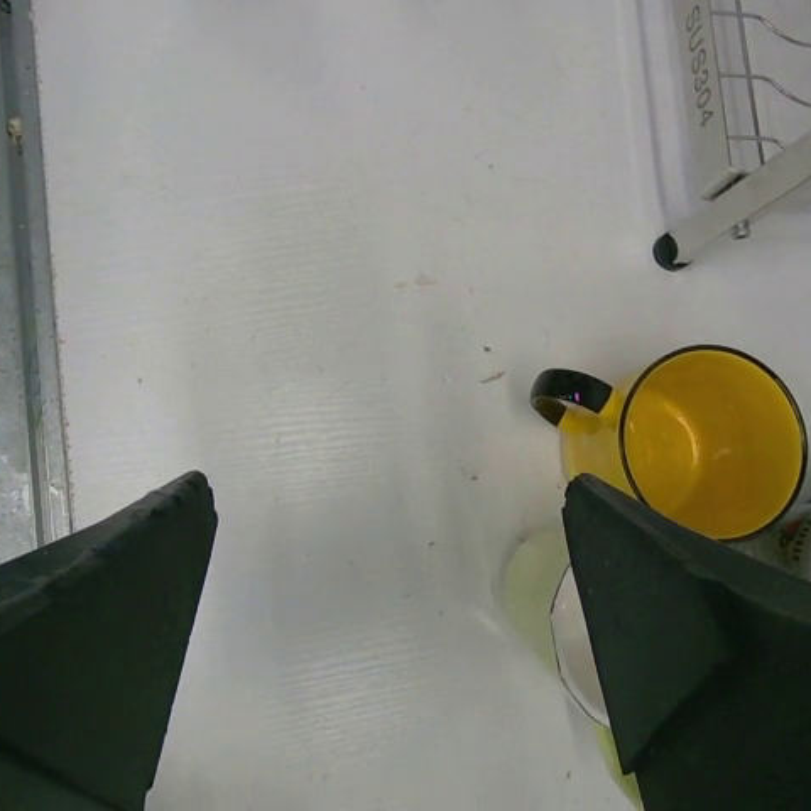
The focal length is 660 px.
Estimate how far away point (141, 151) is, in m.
0.370
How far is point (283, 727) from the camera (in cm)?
33.6
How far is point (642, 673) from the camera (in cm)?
10.5
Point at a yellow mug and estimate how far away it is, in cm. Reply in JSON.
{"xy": [703, 438], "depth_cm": 36.3}
